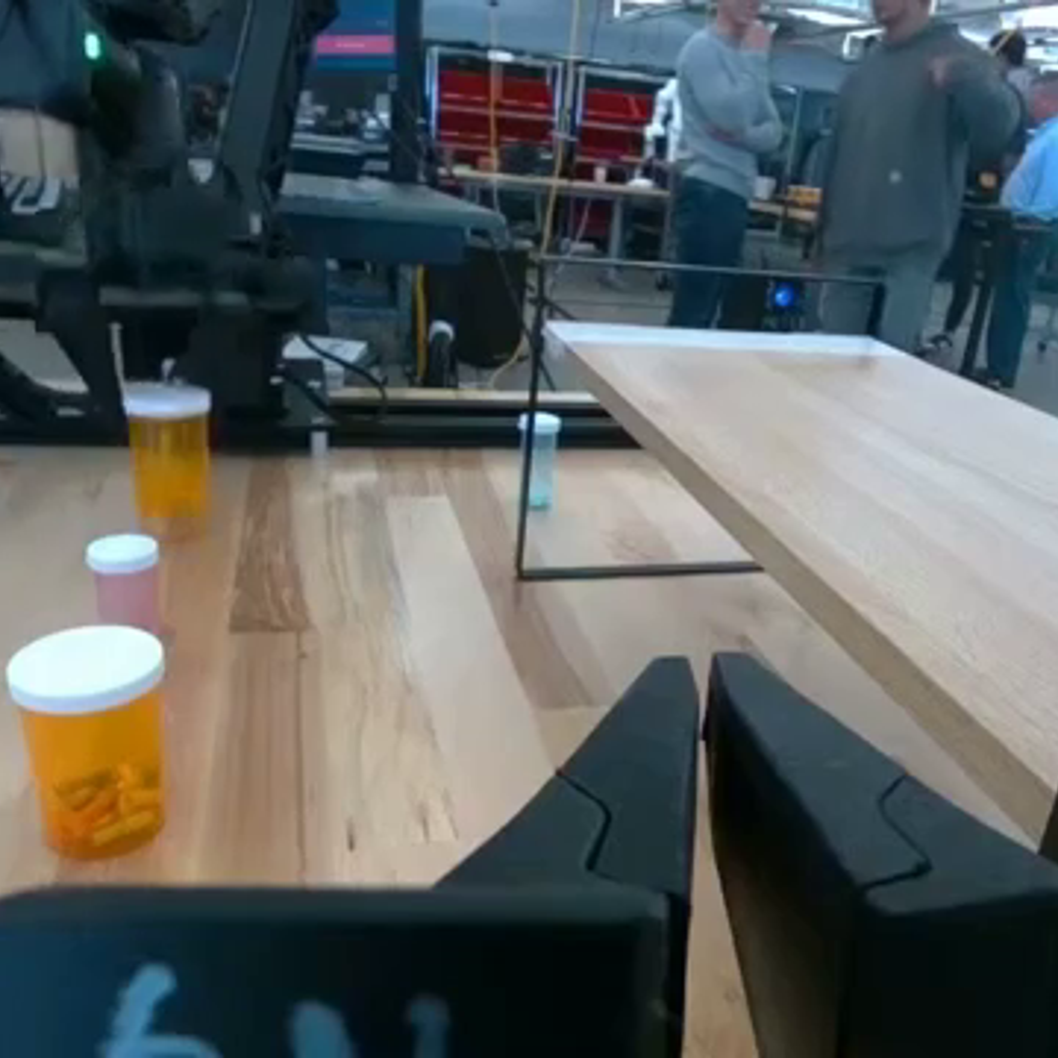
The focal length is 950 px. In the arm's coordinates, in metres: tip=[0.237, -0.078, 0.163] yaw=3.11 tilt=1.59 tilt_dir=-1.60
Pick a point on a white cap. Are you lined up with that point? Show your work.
White cap: at (86, 671)
Spot straight below the gripper: below the image
Gap right in the image: about -0.165 m
Gap up in the image: about 0.171 m
Image right, in the arm's axes = (cos(yaw), sin(yaw)) = (cos(3.11), sin(3.11)) = (-1.000, 0.032)
Image up, in the arm's axes = (-sin(yaw), cos(yaw)) = (-0.032, -1.000)
Move = gap right * image right + gap up * image up = -0.165 * (-1.000, 0.032) + 0.171 * (-0.032, -1.000) = (0.160, -0.176) m
Target = tip + move = (0.237, -0.078) + (0.160, -0.176) = (0.397, -0.254) m
Distance to move = sqrt(0.160^2 + (-0.176)^2) = 0.238 m
Lined up (within 0.02 m)? 0.238 >= 0.02, so no
